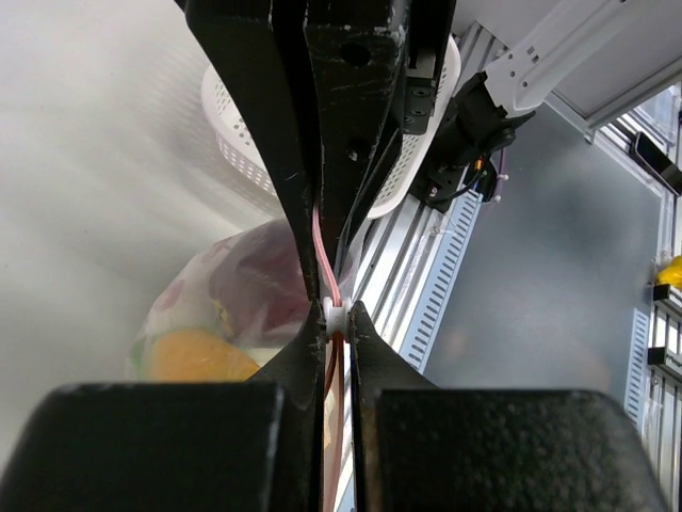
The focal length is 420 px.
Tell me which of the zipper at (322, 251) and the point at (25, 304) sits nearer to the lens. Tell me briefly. The zipper at (322, 251), by the look of it.
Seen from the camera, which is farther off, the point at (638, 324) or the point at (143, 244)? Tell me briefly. The point at (638, 324) lies farther out.
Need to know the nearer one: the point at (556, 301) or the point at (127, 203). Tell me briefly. The point at (127, 203), it seems.
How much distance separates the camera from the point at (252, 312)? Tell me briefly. Close to 24.1cm.
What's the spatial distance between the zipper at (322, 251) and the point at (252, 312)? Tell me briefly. Best guess: 9.7cm.
